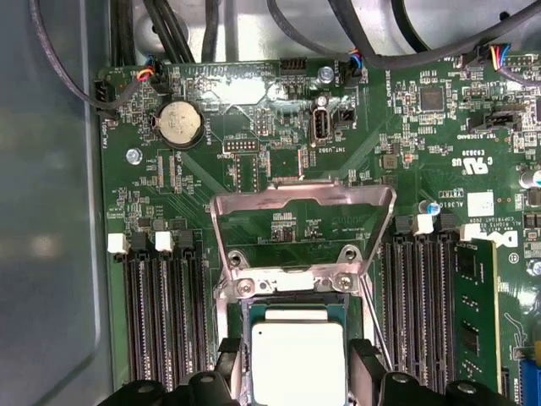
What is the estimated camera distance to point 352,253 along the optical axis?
0.16 meters

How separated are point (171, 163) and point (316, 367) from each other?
0.381 feet

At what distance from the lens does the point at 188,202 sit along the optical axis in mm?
162

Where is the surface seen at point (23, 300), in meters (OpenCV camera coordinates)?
(-0.081, 0.031, 0.109)

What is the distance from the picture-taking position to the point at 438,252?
0.16 meters

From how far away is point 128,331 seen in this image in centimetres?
15.9

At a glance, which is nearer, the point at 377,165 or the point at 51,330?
the point at 51,330

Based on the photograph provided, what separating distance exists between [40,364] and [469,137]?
0.675ft

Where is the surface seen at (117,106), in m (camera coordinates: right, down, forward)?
(-0.068, -0.045, 0.148)

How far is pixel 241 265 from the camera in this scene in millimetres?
161

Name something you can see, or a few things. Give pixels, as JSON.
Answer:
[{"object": "cpu cover", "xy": [304, 192]}]

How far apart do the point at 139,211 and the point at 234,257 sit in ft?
0.17

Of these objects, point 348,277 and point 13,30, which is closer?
point 13,30

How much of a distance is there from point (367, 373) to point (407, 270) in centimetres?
6.1

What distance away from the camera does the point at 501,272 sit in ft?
0.54

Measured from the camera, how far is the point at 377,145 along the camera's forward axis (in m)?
0.16

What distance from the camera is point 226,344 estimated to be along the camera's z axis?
13.7 centimetres
